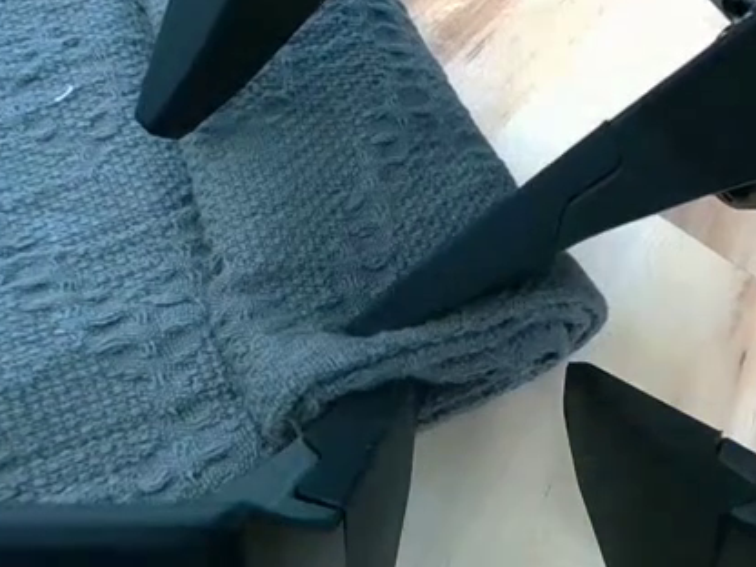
end effector tip to the textured weave at <117, 278> distance (inches):
3.0
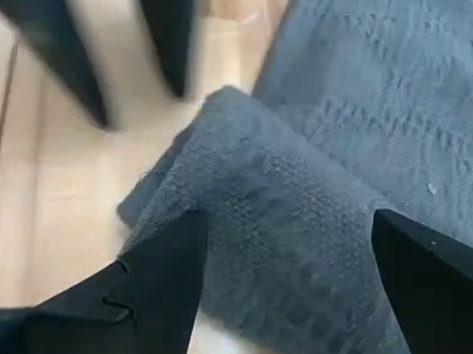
end effector tip to the cloth at <445, 110> distance (inches):
4.5
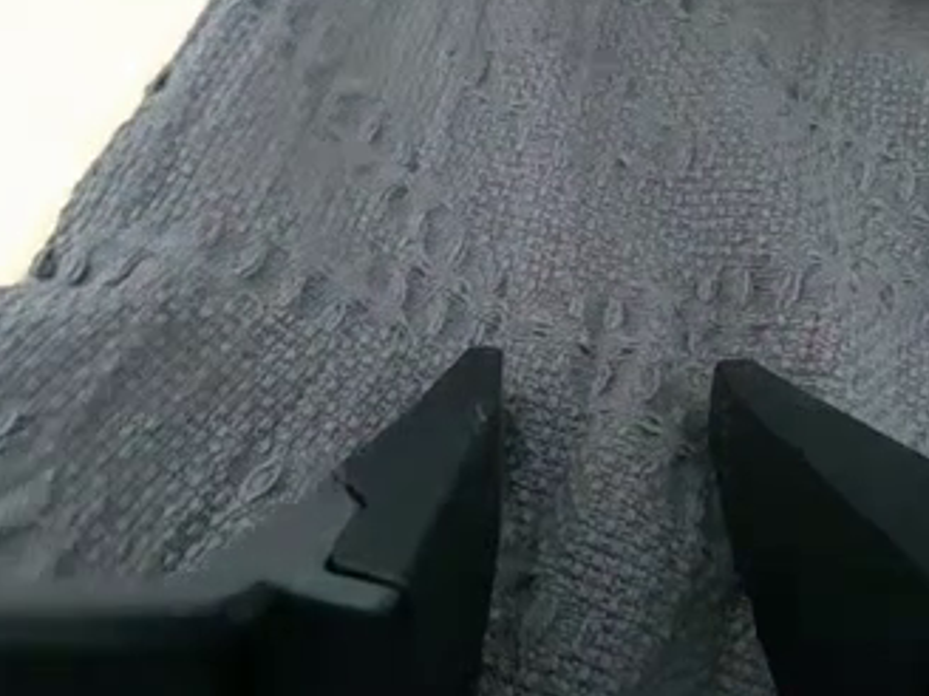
end effector tip to the textured weave at <749, 63> distance (inches):
2.6
